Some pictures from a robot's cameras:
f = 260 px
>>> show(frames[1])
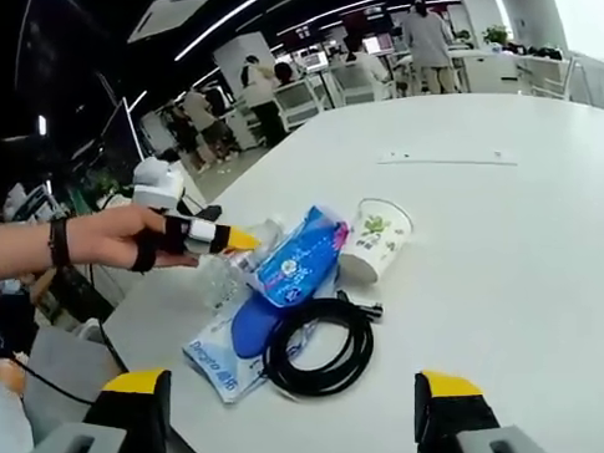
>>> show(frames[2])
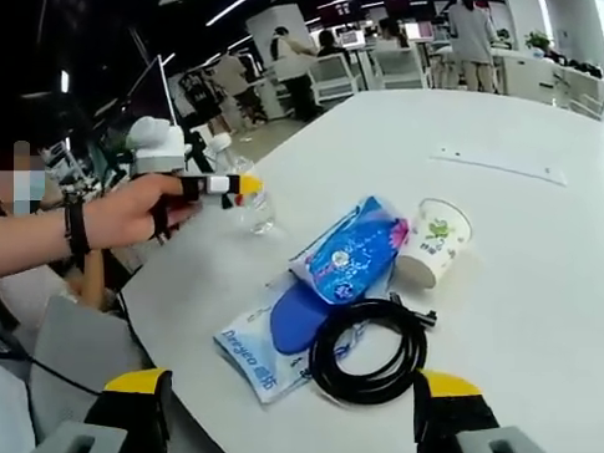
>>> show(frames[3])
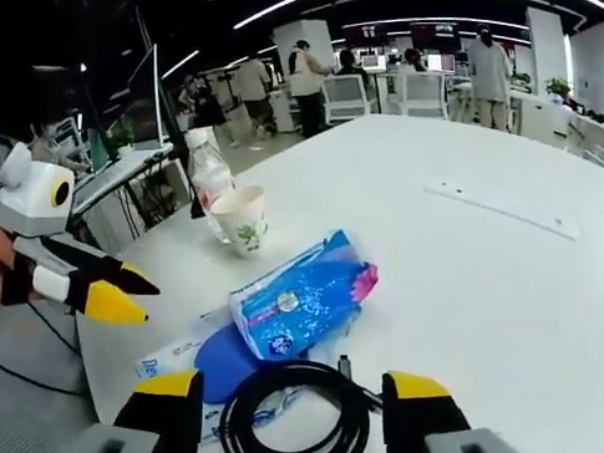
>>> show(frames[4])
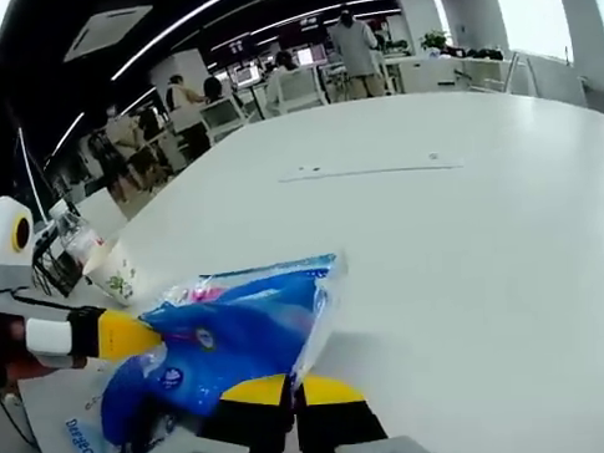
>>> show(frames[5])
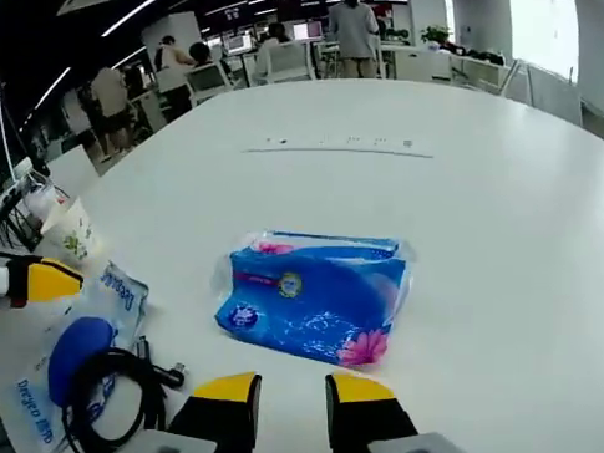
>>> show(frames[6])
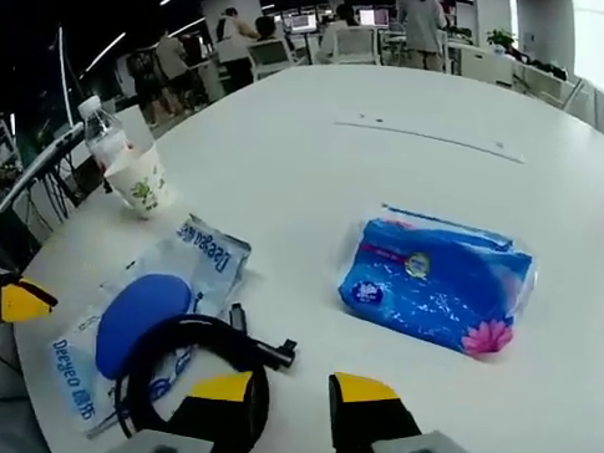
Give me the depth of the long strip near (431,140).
0.330 metres
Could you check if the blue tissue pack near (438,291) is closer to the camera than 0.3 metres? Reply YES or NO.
YES
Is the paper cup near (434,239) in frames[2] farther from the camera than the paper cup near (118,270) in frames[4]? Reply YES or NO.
NO
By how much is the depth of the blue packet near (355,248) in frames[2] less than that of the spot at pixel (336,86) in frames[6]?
0.291 metres
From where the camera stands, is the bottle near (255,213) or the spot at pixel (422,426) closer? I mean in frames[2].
the spot at pixel (422,426)
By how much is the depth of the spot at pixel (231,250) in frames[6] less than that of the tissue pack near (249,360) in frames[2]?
0.051 metres
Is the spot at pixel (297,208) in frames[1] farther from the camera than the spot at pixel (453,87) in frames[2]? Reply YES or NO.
NO
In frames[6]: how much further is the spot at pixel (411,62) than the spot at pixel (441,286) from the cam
2.098 metres
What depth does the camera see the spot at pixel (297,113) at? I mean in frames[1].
2.786 metres
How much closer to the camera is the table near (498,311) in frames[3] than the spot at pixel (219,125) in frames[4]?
2.439 metres
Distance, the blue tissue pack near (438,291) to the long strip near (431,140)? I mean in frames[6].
0.255 metres
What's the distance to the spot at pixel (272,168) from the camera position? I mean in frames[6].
0.326 metres
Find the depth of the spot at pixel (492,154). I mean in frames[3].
0.521 metres
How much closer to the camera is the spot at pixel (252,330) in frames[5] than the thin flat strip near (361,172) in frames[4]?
0.223 metres
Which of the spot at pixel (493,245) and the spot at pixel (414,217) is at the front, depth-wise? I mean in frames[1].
the spot at pixel (493,245)
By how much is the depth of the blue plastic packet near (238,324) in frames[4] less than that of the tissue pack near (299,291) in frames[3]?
0.114 metres
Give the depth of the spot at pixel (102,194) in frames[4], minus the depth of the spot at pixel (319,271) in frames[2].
1.252 metres
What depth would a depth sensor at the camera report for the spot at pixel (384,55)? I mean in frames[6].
2.571 metres
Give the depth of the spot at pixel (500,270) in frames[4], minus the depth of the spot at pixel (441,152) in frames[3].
-0.376 metres
